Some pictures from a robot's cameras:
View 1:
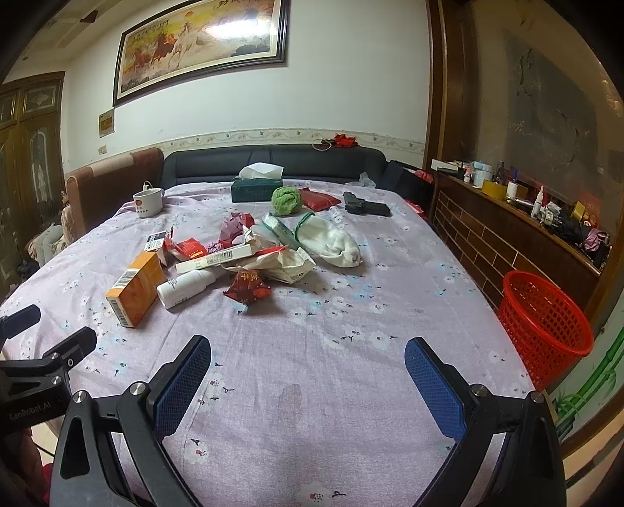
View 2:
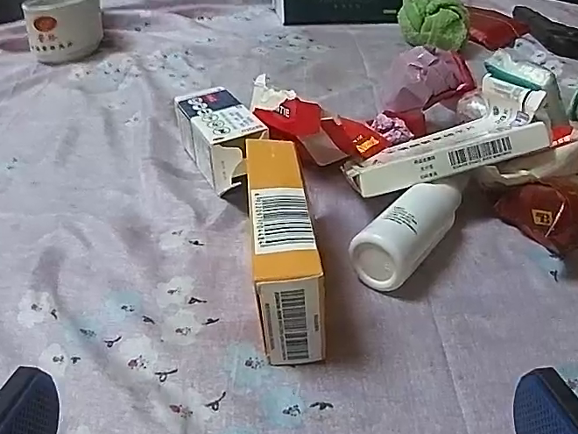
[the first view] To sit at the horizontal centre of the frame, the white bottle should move right.
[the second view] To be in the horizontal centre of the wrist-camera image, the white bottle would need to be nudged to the left.
